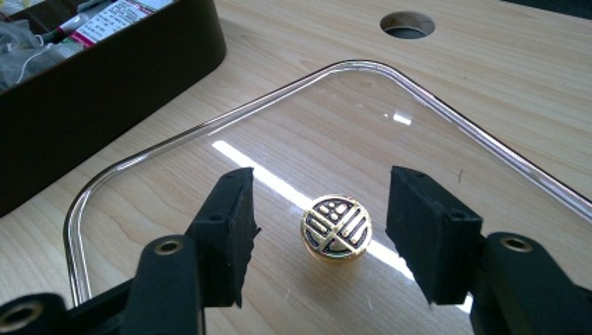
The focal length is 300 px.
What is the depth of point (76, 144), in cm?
20.1
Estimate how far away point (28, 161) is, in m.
0.184
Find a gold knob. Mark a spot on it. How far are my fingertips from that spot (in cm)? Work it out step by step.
Where the fingertips would meet: pixel (319, 185), depth ≈ 11.2 cm
Gold knob: pixel (337, 226), depth ≈ 13.8 cm
Ahead = object depth − fingertip depth = 13.8 − 11.2 = 2.6 cm
Right of the fingertips ≈ 1.0 cm
Down from the fingertips ≈ 2.1 cm
Distance = √(ahead² + right² + down²) = √(2.6² + 1.0² + 2.1²) = 3.5 cm
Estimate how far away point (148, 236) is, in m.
0.175
